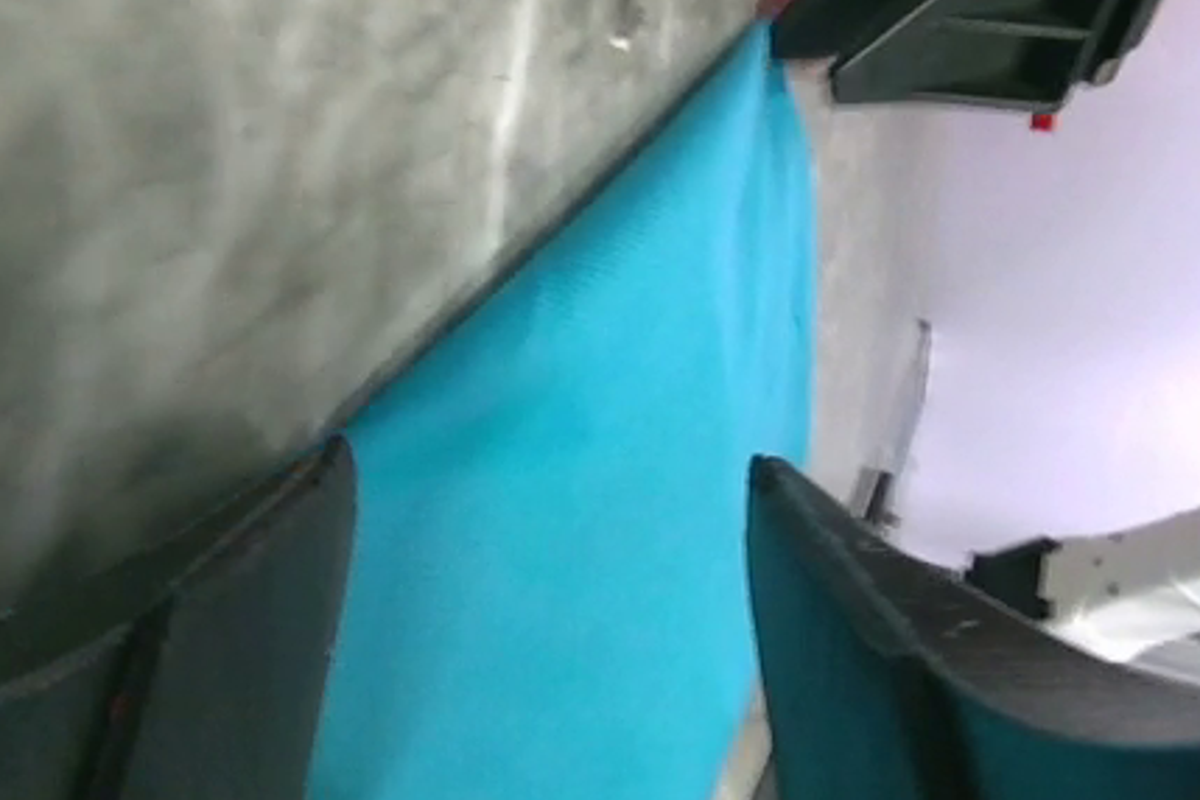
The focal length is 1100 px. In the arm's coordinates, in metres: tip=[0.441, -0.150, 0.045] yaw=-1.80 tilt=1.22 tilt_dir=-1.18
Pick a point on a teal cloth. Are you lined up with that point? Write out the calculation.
Teal cloth: pixel (541, 686)
Where the gripper would land if lowered vertically: (366, 439)
Error right in the picture ≈ 0.036 m
Error up in the picture ≈ -0.060 m
Picture right, in the arm's axes = (cos(yaw), sin(yaw)) = (cos(-1.80), sin(-1.80)) = (-0.227, -0.974)
Picture up, in the arm's axes = (-sin(yaw), cos(yaw)) = (0.974, -0.227)
Move = error right · picture right + error up · picture up = 0.036 · (-0.227, -0.974) + (-0.060) · (0.974, -0.227) = (-0.067, -0.021) m
Target = tip + move = (0.441, -0.150) + (-0.067, -0.021) = (0.374, -0.171) m
Length of the move = √((-0.067)² + (-0.021)²) = 0.070 m
Lined up (within 0.02 m)? 0.070 ≥ 0.02, so no
